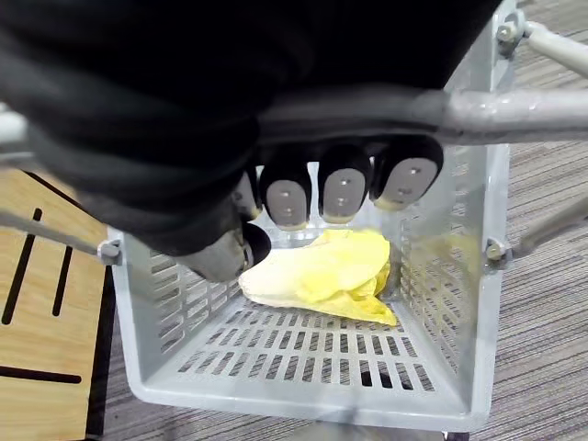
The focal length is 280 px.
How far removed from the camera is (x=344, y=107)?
6.8 cm

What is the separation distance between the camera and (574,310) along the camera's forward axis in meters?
0.516

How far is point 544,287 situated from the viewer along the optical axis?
21.67 inches

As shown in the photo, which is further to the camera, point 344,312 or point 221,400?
point 344,312

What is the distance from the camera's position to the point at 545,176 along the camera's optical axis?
2.065ft

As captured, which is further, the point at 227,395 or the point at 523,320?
the point at 523,320

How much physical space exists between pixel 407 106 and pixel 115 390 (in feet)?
2.898

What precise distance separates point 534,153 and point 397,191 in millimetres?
810

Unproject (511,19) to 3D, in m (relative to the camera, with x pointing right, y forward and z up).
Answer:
(0.115, 0.139, 0.108)

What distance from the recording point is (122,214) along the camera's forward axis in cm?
6.0

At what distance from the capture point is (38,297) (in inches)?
24.63

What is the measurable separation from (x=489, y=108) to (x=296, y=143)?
0.157 ft

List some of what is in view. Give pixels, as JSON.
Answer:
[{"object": "basket", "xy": [303, 391]}]

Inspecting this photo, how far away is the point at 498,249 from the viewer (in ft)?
0.507

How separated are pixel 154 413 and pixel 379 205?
2.506 feet

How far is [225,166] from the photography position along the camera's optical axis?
0.197ft

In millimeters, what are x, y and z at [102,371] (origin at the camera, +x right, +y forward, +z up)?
(-474, 713, -360)

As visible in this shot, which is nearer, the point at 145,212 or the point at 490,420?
the point at 145,212
